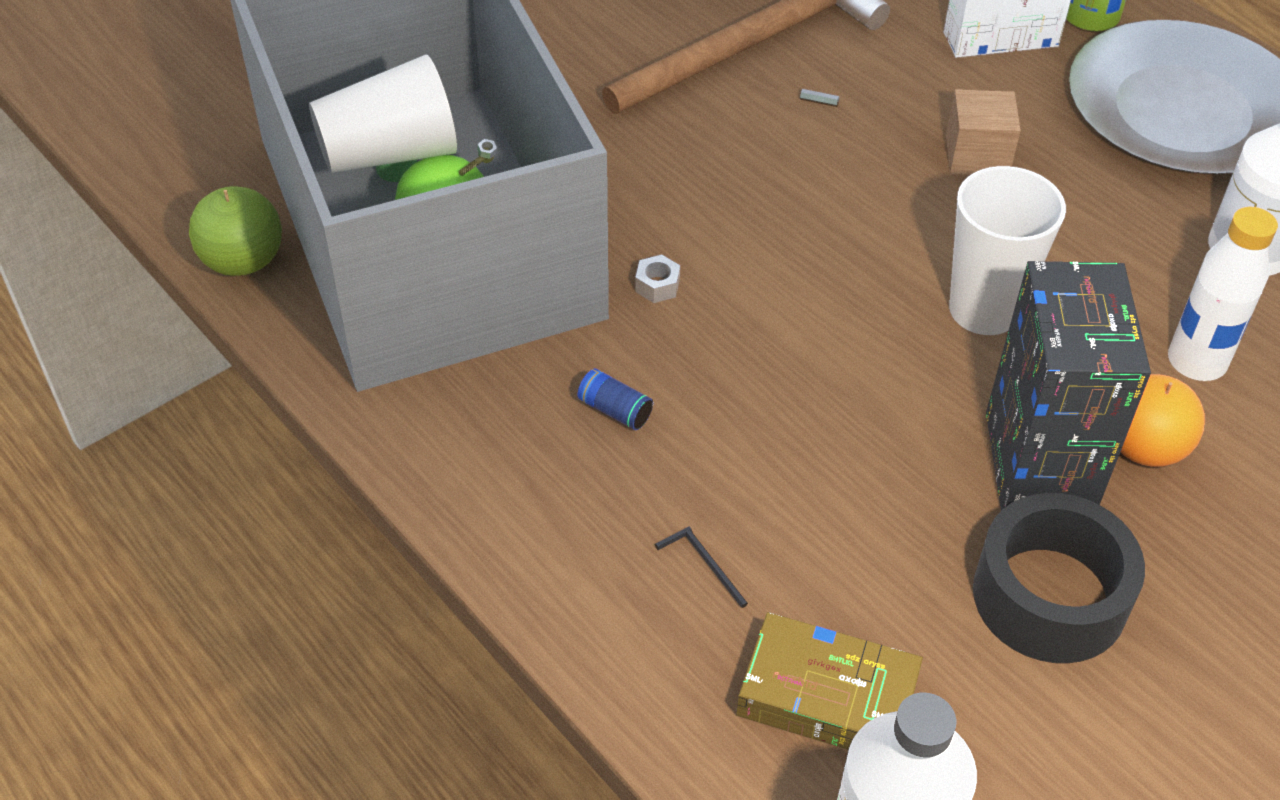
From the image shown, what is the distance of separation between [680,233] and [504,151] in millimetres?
175

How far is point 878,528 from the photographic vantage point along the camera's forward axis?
1110 millimetres

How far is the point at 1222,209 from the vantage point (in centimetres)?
126.1

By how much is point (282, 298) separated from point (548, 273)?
22.5 centimetres

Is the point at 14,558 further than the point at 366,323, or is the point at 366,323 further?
the point at 14,558

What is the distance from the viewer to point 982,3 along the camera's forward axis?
1398 millimetres

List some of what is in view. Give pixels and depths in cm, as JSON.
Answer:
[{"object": "battery", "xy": [615, 399], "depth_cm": 115.2}, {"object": "bottle", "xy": [1224, 296], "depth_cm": 113.2}]

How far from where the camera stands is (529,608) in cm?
106.6

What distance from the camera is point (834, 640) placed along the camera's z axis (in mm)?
1021

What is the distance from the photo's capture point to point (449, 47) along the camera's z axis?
4.450 feet

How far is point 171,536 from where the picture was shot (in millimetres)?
1994

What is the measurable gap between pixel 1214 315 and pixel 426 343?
0.570m

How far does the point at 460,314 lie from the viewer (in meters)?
1.166

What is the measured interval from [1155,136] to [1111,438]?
431 mm

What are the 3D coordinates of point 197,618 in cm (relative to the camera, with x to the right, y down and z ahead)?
(-53.1, 26.2, 191.9)

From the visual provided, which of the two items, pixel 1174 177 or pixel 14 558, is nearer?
pixel 1174 177

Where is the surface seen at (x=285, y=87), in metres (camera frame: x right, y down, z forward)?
(-0.293, -0.258, 1.322)

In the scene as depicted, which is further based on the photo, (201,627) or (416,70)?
(201,627)
